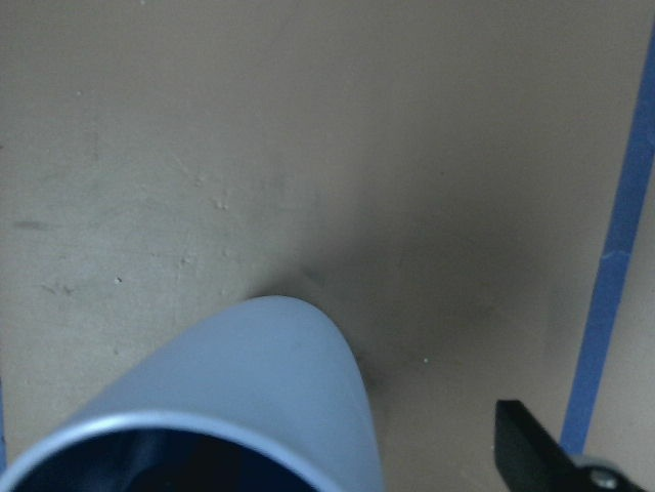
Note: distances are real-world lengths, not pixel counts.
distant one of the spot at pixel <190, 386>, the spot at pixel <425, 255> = the spot at pixel <425, 255>
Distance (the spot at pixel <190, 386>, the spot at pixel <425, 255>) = 10.5 cm
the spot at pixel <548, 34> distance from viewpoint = 15.6 cm
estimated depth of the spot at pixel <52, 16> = 16.6 cm
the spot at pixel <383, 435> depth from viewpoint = 19.0 cm
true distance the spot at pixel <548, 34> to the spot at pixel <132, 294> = 17.5 cm
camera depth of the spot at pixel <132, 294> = 18.5 cm
